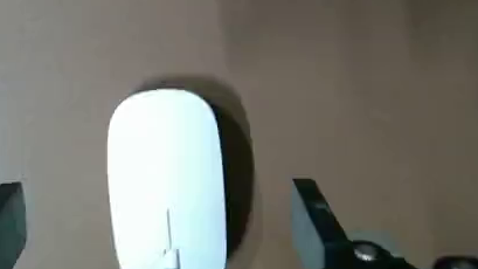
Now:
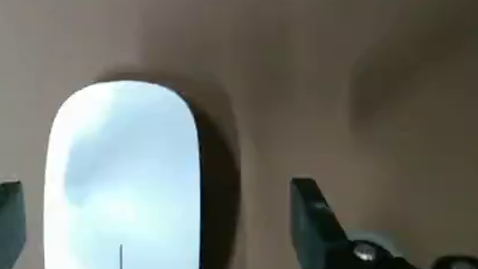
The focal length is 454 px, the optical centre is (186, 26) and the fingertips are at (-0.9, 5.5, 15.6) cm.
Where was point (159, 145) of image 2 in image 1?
[188, 139]
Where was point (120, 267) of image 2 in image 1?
[167, 228]
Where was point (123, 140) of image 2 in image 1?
[163, 136]
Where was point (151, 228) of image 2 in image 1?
[185, 203]
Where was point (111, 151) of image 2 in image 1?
[155, 144]
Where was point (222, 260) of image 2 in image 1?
[241, 227]
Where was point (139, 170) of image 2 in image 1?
[173, 158]
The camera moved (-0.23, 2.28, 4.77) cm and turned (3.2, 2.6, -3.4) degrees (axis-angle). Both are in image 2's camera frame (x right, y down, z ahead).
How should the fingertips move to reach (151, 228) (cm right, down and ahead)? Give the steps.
Match in image 1: (185, 203)
Lens distortion: small
With the camera's turn undone = (185, 203) rotated by (-3.2, -2.6, 3.4) degrees = (153, 232)
Parallax in y = 232 - 228 = 4 px, too small to triangulate
Depth by eye ≈ 16.4 cm
Right of the camera = (x - centre x) · depth / focal length = (151 - 186) · 16.4 / 454 = -1.3 cm
Down from the camera = (y - centre y) · depth / focal length = (228 - 26) · 16.4 / 454 = 7.3 cm
From the fingertips = (right, down, depth) - fingertips = (-1.3, 7.3, 16.4) - (-0.9, 5.5, 15.6) = (-0.4, 1.8, 0.8) cm
Is that point where the fingertips would close? no
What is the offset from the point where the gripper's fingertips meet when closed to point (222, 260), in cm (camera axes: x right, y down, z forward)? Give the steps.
Match in image 1: (241, 227)
Lens distortion: small, but the shift is too small to rely on once the turn is undone
Depth by eye ≈ 18.6 cm
Right of the camera = (x - centre x) · depth / focal length = (222 - 186) · 18.6 / 454 = 1.5 cm
Down from the camera = (y - centre y) · depth / focal length = (260 - 26) · 18.6 / 454 = 9.6 cm
From the fingertips = (right, down, depth) - fingertips = (1.5, 9.6, 18.6) - (-0.9, 5.5, 15.6) = (2.4, 4.1, 3.0) cm
Is that point where the fingertips would close? no
